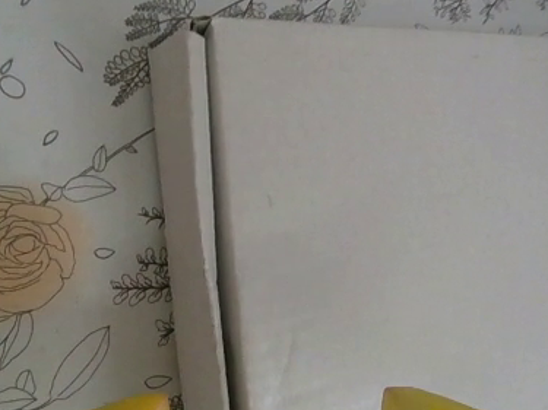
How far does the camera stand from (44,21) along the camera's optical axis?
12.8cm

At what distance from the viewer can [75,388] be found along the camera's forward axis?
136 millimetres

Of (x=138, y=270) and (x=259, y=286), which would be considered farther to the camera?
(x=138, y=270)

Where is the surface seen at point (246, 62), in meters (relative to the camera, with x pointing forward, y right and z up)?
(0.121, -0.006, 0.030)

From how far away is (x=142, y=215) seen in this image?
0.142 m

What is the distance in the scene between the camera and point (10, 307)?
0.128 metres

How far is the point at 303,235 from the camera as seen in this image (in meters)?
0.127

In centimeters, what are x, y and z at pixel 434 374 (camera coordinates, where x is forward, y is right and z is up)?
(14.8, 4.2, -4.4)

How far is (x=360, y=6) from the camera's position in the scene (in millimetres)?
173

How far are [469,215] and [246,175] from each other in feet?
0.226

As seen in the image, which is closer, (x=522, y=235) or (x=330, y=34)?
(x=330, y=34)

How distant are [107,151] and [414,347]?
0.091 metres

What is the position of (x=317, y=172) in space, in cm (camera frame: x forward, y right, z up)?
(12.9, 1.0, 0.7)

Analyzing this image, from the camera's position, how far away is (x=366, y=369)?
0.136 meters

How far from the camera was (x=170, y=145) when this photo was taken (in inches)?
5.18

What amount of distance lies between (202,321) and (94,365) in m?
0.034

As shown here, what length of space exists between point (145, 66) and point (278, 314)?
6.9cm

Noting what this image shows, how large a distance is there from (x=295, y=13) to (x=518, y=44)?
0.214 feet

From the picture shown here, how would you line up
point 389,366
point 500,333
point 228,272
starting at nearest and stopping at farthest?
point 228,272
point 389,366
point 500,333

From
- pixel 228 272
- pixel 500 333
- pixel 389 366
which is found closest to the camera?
pixel 228 272

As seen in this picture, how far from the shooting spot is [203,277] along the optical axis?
121 millimetres

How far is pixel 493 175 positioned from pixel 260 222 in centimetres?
7.6

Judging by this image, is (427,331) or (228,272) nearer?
(228,272)
